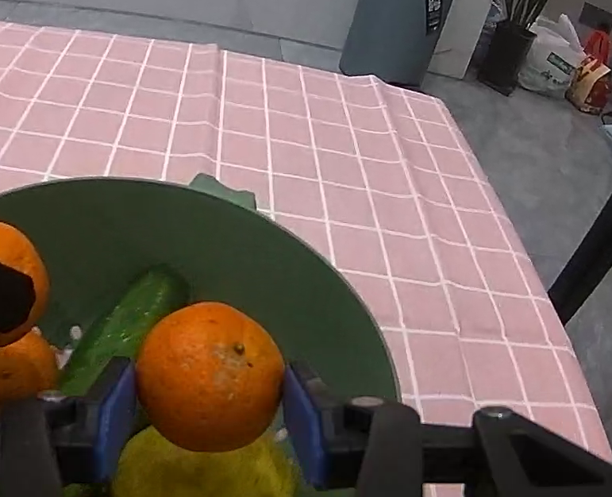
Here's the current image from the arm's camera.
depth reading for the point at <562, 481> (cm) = 7.8
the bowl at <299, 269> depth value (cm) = 25.5
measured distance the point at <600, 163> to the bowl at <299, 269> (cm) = 180.3
